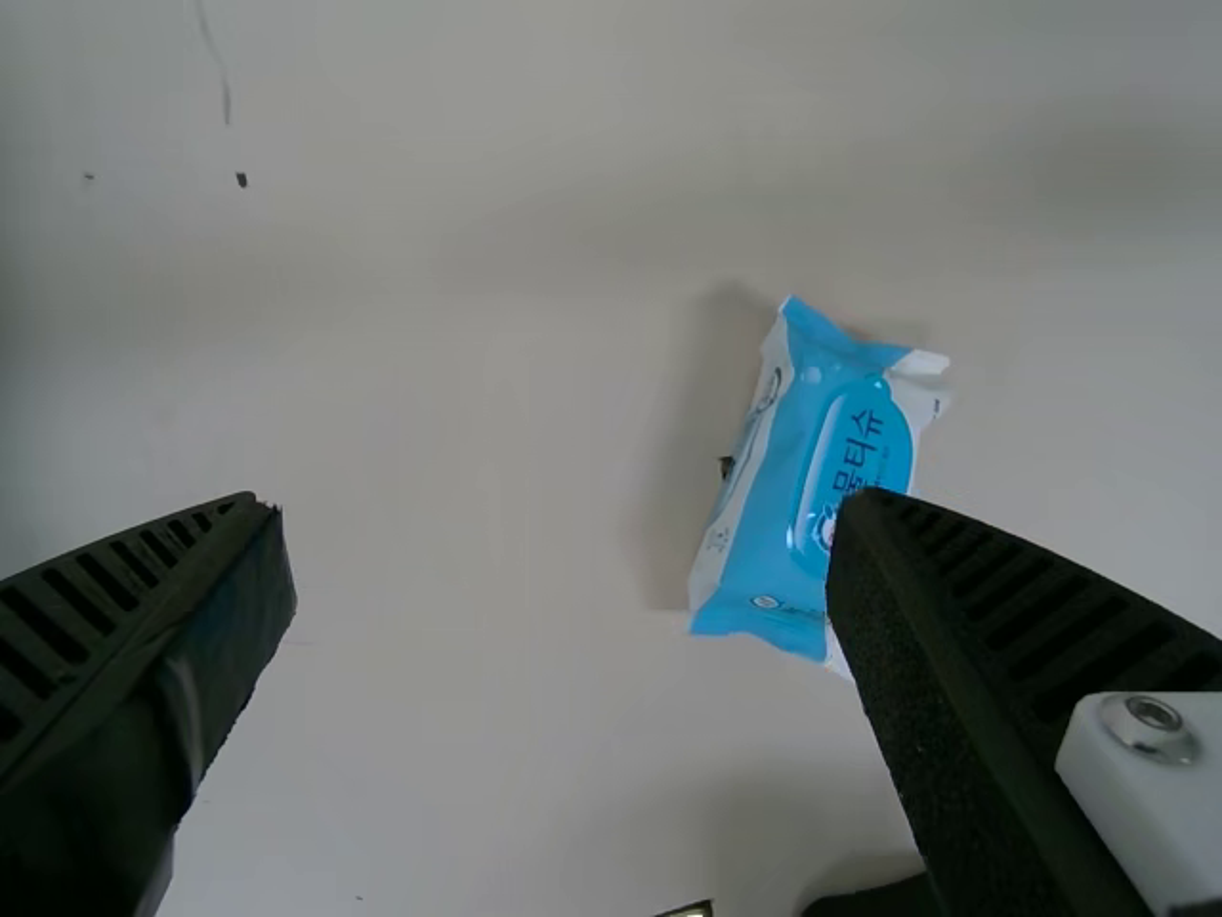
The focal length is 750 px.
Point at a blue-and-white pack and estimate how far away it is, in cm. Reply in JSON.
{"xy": [842, 409], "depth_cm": 29.3}
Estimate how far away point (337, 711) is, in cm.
29.7
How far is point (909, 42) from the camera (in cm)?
38.3
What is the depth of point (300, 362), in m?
0.31
